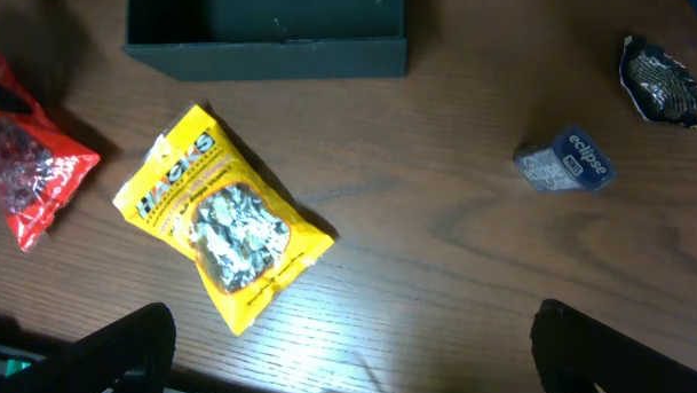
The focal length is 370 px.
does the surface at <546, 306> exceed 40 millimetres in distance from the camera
Yes
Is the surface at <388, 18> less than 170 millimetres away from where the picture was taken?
No
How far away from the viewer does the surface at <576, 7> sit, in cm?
29.1 centimetres
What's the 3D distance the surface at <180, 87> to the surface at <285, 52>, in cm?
13.9 centimetres
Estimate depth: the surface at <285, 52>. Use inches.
9.8 inches
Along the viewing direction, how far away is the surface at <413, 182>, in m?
0.308 metres
